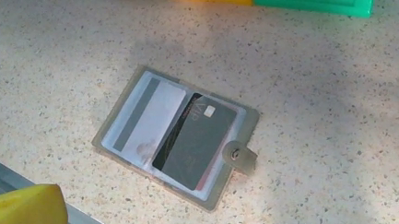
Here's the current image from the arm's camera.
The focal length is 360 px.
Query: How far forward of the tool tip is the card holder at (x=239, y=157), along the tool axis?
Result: ~17.8 centimetres
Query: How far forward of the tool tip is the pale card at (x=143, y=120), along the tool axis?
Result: ~24.9 centimetres
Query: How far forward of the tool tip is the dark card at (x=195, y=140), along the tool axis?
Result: ~21.9 centimetres
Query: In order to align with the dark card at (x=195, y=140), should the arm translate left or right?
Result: left
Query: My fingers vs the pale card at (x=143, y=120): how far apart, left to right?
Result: left: 10.3 centimetres
